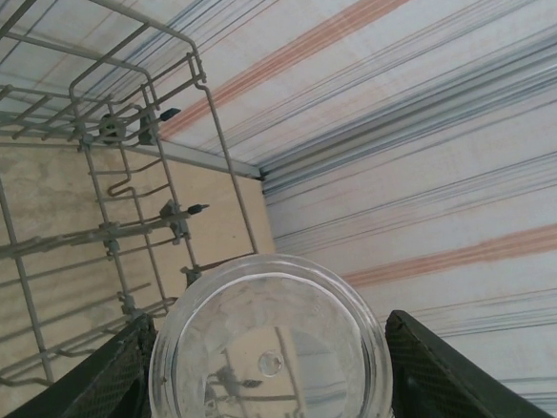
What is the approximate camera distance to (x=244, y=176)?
2.377 feet

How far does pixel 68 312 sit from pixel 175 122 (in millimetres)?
291

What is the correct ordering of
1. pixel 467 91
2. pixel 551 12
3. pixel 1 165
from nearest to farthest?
1. pixel 1 165
2. pixel 551 12
3. pixel 467 91

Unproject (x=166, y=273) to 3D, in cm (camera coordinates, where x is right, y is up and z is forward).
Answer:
(-14.2, -8.1, 46.6)

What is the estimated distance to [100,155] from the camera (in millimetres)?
428

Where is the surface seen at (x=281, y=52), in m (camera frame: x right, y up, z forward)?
(0.004, 0.182, 0.428)

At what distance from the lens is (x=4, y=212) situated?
0.309 meters

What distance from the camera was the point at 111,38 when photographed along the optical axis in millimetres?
342

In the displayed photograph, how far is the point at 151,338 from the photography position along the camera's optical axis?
0.306ft

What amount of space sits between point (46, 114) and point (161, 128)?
0.561ft

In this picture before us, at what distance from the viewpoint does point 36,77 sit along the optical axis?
1.169ft

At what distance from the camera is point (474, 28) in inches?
18.33

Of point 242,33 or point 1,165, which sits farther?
point 242,33

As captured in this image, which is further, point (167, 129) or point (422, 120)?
point (422, 120)

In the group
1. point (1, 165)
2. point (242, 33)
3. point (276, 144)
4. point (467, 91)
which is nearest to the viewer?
point (1, 165)

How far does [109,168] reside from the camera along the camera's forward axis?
1.426ft

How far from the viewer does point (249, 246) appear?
0.641 m

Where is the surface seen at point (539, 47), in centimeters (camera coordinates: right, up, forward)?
(37.4, 23.2, 53.8)

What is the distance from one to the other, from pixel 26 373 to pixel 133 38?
11.91 inches

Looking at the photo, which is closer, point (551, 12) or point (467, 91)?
point (551, 12)

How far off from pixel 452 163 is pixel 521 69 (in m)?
0.166

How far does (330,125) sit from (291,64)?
22.2 cm

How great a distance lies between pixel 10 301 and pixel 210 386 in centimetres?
30.0
